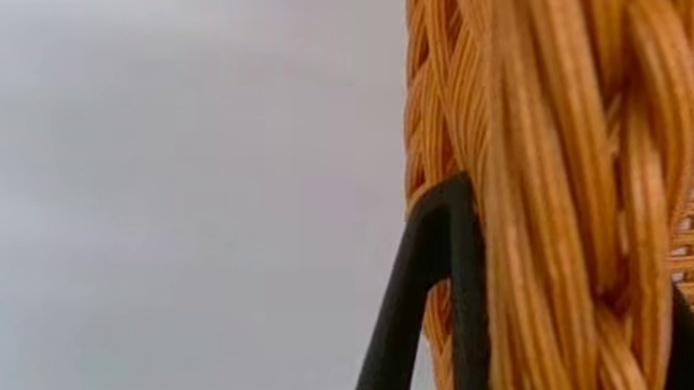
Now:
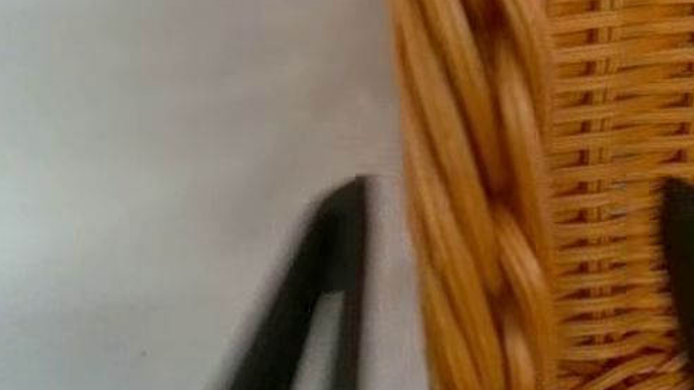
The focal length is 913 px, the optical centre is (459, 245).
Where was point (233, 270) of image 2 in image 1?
[381, 84]
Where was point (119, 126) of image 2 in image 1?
out of view
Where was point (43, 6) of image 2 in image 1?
out of view
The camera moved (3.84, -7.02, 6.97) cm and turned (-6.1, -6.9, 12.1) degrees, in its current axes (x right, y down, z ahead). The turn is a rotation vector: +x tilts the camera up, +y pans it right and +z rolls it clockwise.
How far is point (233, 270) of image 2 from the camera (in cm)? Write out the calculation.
Match in image 1: (381, 84)
Lens distortion: small
With the camera's turn undone = (381, 84) rotated by (6.1, 6.9, -12.1) degrees = (447, -8)
Parallax in y = -8 - 270 = -278 px
Pixels from centre = -8 - 245 = -253 px
Depth = (focal length * move down - pixels from centre * move ahead) / parallax = (913 * (-7.02) - (-253) * 6.97) / (-278) = (-6409.26 - (-1763.41)) / (-278) = -4645.85 / (-278) = 16.7 cm
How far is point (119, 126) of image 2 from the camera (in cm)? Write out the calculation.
Match in image 1: out of view, so can't triangulate
Depth by eye: about 15.1 cm
